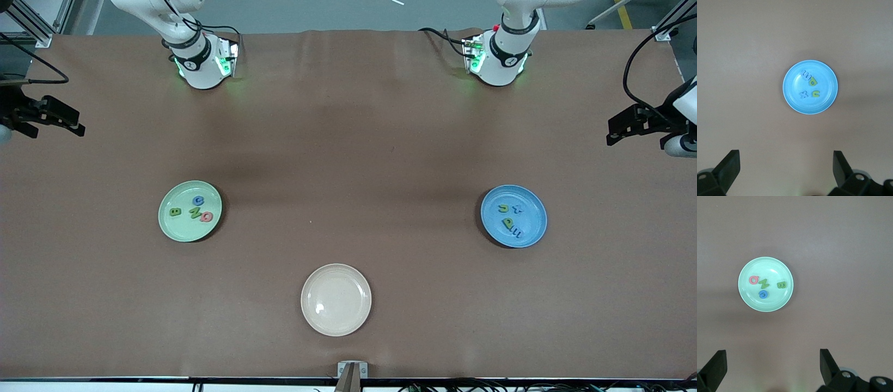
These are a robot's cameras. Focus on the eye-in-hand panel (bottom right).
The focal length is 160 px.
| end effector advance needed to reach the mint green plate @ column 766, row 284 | 43.1 cm |
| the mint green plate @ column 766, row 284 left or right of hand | Left |
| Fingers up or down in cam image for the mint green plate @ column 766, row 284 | Up |
